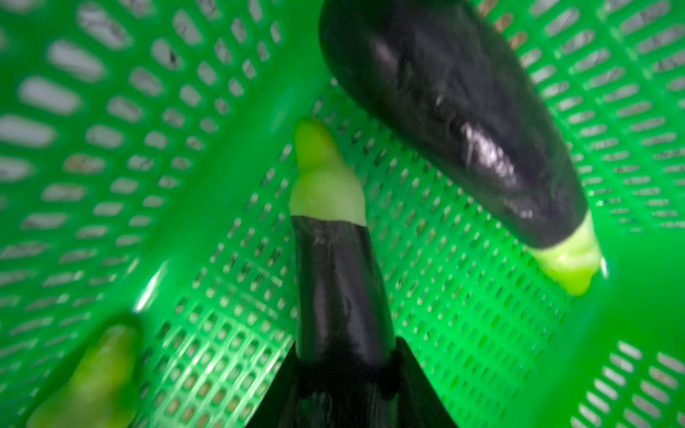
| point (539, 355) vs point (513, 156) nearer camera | Point (513, 156) |
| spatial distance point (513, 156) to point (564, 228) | 35 mm |
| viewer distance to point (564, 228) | 85 mm |
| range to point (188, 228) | 97 mm |
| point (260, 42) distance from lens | 85 mm |
